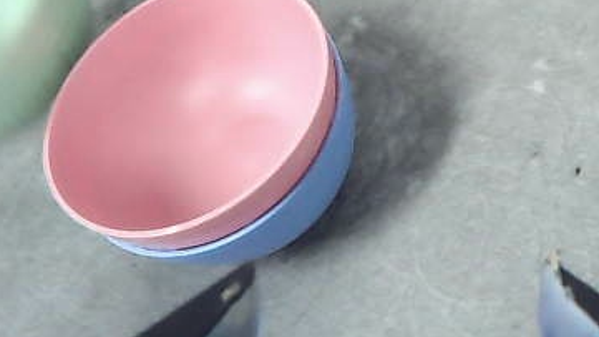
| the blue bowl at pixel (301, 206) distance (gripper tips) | 212 millimeters |
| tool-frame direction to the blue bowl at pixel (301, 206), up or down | down |
